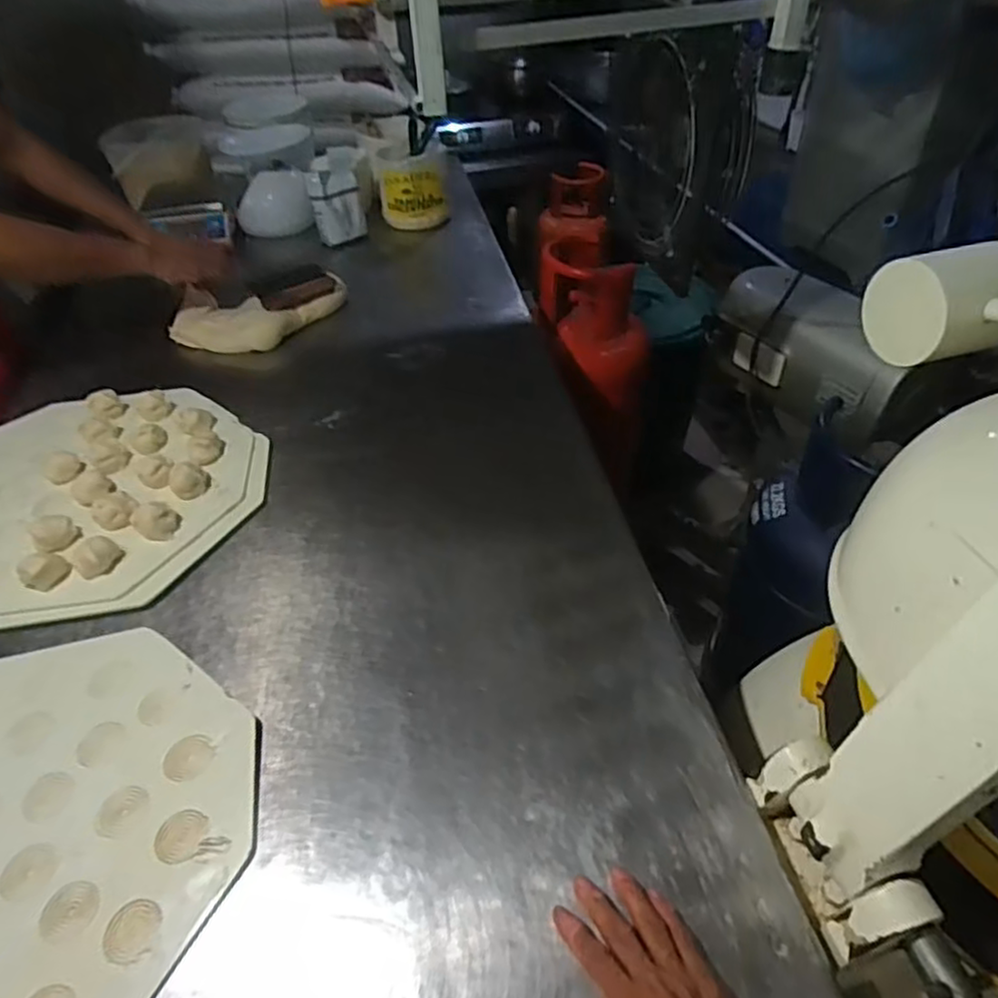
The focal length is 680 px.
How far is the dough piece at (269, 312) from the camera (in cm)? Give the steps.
Edges: (170, 326), (343, 305)
Actual span ≈ 31.2 cm
Apparent span = √((343 − 170)² + (326 − 305)²) = 174 px
Distance from the camera = focal length × actual span / apparent span = 680 × 31.2 / 174 = 121.9 cm
